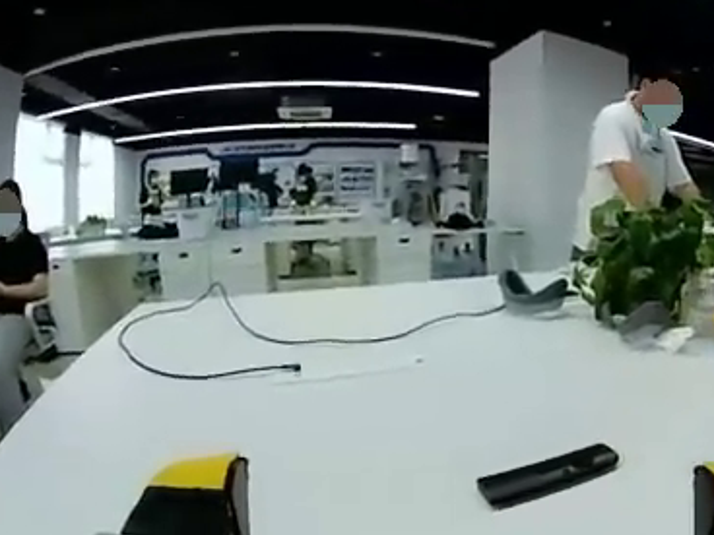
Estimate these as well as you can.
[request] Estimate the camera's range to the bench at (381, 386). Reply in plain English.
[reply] The bench at (381, 386) lies at roughly 58.1 cm from the camera.
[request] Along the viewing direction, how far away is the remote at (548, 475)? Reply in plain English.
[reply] The remote at (548, 475) sits 31.6 cm from the camera.
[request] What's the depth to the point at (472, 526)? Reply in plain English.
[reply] The z-distance from the camera to the point at (472, 526) is 29.1 cm.
